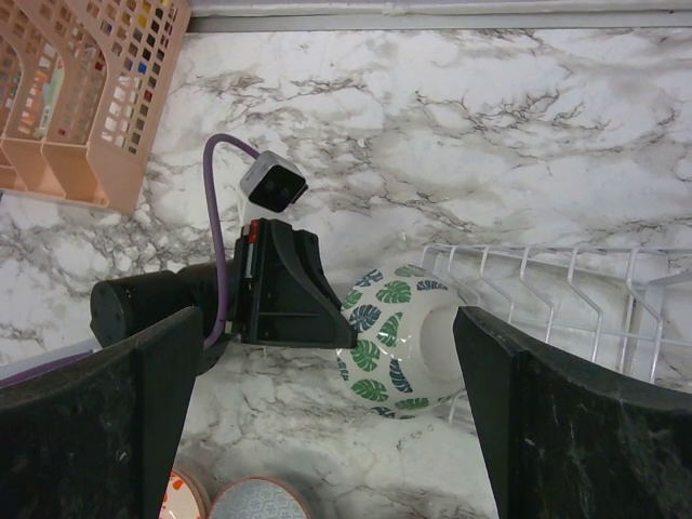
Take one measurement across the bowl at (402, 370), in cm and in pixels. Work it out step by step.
Actual size: about 11.0 cm
Opposite edges: (398, 267), (400, 417)
Size in pixels = sqrt((400 - 398)^2 + (417 - 267)^2) = 150 px
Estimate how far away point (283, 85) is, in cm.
54.2
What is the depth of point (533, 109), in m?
0.436
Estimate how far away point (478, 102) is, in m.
0.456
